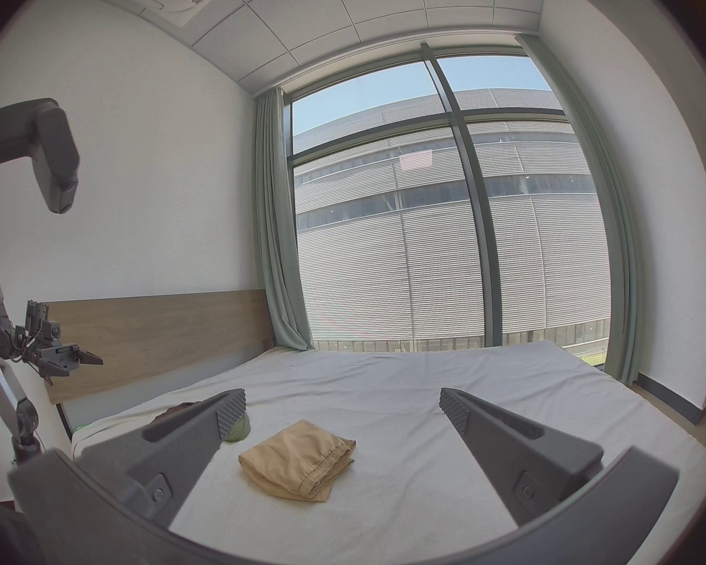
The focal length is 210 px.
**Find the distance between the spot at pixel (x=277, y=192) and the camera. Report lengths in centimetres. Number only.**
150.7

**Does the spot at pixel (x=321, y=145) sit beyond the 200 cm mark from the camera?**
no

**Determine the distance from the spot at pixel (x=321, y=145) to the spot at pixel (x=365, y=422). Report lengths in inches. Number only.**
76.0

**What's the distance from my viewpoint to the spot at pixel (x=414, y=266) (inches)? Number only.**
56.0

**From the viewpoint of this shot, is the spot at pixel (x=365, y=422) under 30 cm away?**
no

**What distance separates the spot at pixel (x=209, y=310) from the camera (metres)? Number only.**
1.100

